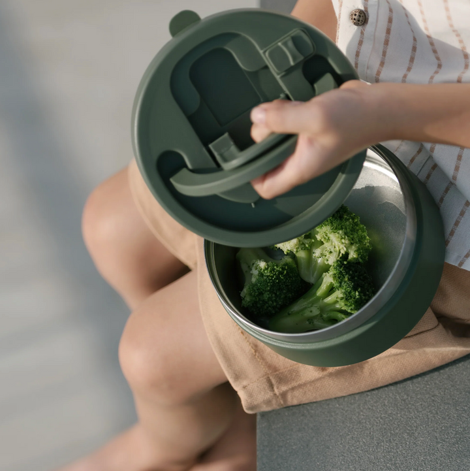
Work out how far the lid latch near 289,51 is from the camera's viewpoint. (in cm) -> 27.0 cm
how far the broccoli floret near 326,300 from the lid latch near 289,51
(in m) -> 0.129 m
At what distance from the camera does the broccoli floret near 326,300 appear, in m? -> 0.336 m
